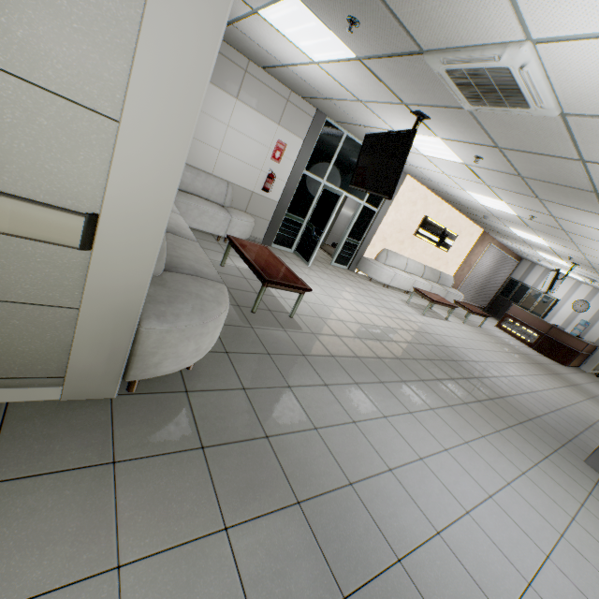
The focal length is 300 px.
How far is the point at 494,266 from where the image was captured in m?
14.3

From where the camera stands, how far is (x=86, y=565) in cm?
125

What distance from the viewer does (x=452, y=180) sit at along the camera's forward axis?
703cm

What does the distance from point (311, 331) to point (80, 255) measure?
3.13 meters

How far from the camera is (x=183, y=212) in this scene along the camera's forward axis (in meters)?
5.56

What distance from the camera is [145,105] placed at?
4.26 feet

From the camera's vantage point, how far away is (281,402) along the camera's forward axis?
8.77 ft

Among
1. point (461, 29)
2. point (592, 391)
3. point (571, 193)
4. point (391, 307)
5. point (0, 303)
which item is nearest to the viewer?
point (0, 303)

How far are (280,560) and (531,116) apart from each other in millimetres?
4321

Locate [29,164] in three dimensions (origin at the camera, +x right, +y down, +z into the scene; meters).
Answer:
(-1.12, -0.56, 1.24)

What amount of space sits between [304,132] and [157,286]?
6.01 meters

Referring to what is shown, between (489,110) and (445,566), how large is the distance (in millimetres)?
4105

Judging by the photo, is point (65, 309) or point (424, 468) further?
point (424, 468)

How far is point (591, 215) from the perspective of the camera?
493 cm

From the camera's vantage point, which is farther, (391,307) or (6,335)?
(391,307)

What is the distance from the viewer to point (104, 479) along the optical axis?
1553 millimetres

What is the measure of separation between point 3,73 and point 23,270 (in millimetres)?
797

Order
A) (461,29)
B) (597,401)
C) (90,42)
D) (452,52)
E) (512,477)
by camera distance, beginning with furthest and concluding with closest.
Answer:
(597,401), (512,477), (452,52), (461,29), (90,42)

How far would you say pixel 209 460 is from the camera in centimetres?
189

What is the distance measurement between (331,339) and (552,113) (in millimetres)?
3367

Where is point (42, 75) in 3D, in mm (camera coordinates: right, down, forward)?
(-973, -849, 1134)

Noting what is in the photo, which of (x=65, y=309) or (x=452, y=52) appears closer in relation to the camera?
(x=65, y=309)

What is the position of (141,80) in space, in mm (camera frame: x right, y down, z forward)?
(-659, -917, 1252)
